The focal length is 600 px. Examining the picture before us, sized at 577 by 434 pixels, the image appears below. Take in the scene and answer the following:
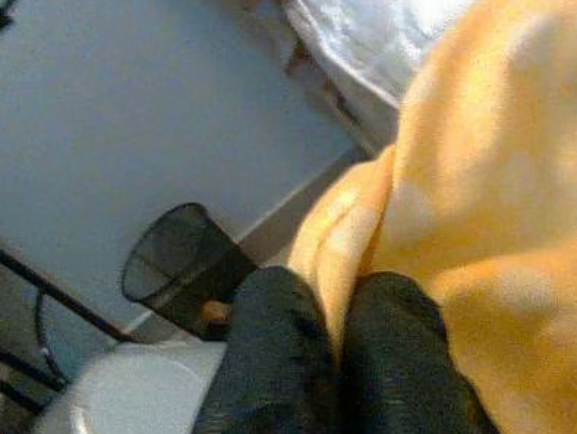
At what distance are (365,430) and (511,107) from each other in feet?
0.188

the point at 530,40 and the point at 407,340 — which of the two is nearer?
the point at 407,340

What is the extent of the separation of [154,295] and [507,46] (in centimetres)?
112.2

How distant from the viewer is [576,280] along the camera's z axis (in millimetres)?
94

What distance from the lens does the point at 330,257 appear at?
0.285 ft

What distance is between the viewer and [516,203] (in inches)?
3.87

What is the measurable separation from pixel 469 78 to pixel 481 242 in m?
0.027

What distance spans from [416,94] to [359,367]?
4.7cm

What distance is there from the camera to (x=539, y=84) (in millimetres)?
94

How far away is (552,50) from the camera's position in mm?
93

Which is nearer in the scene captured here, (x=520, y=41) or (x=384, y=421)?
(x=384, y=421)

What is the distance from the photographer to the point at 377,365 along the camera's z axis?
69 mm

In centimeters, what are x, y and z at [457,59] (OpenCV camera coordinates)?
(2.7, -2.5, 9.6)

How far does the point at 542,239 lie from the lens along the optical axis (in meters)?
0.099

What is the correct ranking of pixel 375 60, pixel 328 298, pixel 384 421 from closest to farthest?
pixel 384 421 < pixel 328 298 < pixel 375 60

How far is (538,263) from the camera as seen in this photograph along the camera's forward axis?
9.6 cm

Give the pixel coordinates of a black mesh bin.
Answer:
(177, 264)

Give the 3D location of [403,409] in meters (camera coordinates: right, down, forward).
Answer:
(0.012, 0.020, 0.062)
